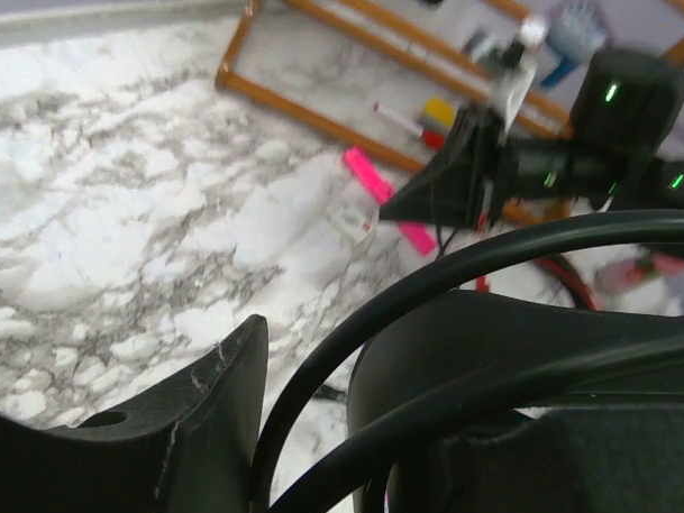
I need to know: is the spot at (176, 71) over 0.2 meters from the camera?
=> Yes.
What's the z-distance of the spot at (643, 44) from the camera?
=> It's 69.4 centimeters away.
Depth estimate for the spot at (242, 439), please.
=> Roughly 10.4 centimeters from the viewpoint.
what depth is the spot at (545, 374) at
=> Looks like 6.7 centimeters.
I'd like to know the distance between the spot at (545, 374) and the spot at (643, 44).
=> Roughly 81.3 centimeters in a straight line.
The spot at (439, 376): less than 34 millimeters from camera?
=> No.
